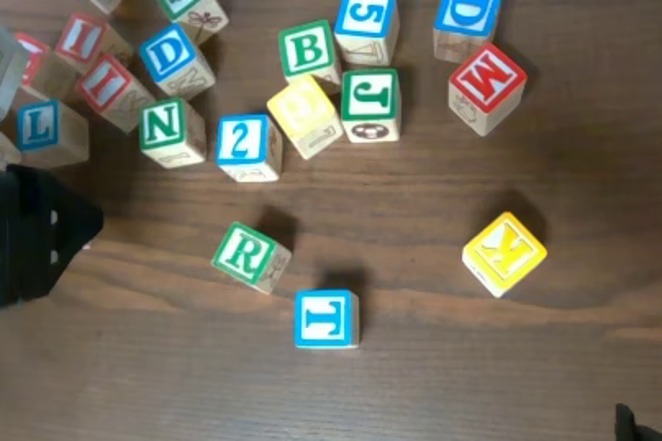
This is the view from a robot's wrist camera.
In reality, the blue-topped cube near (x=325, y=309) is 1.4 inches wide.
